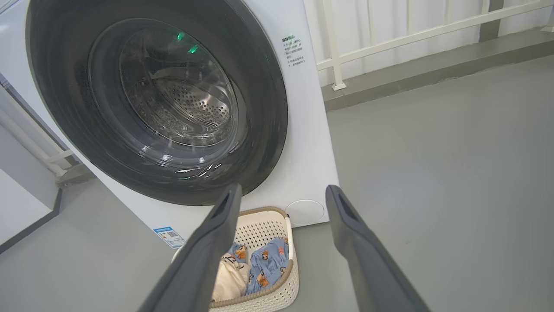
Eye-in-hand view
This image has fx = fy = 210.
The camera sees the door at <268, 108> at a depth of 35.4cm.
In camera coordinates, the white railing at <389, 44> has a depth of 106.4cm.
From the look of it, the surface at <86, 108> is 40.9cm from the camera.
The surface at <410, 81> sits 107.0cm from the camera.
The estimated depth of the surface at <189, 163> from the camera is 49.7cm.
The surface at <57, 226> sits 109.5cm from the camera.
Between the surface at <460, 86> and the surface at <467, 282>, the one that comes first in depth is the surface at <467, 282>.
